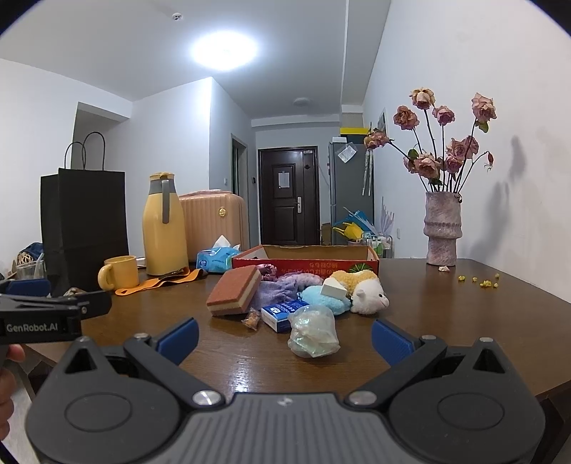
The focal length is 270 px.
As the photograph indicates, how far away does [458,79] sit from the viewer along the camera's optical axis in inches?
28.87

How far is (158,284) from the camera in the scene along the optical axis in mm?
622

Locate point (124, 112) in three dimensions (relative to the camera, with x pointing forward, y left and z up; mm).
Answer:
(2833, 2319, 2060)

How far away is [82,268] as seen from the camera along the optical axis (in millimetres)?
515

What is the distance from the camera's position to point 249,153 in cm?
449.5

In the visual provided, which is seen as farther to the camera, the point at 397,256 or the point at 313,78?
the point at 313,78

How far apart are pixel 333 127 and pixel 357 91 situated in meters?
1.62

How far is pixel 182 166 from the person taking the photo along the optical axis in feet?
9.72

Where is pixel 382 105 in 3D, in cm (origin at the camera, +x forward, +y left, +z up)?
(221.3, -95.1, 152.4)

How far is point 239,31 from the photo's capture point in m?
1.84

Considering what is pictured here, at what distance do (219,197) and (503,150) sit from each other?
94.5 cm

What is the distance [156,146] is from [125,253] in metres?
2.97

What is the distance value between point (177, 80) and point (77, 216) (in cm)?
321.0

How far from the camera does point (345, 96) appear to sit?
10.453ft

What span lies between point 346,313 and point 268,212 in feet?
15.73

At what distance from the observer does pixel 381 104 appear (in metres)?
2.21

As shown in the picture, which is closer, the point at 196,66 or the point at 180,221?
the point at 180,221

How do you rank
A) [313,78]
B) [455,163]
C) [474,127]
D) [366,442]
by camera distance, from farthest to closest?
[313,78] → [474,127] → [455,163] → [366,442]

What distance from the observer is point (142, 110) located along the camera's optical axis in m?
2.92

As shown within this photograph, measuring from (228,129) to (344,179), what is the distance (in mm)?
1826

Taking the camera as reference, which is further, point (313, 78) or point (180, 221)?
point (313, 78)

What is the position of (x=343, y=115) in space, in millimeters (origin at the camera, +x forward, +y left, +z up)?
(3581, -865, 2167)

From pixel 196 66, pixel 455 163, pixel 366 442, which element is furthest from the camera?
pixel 196 66
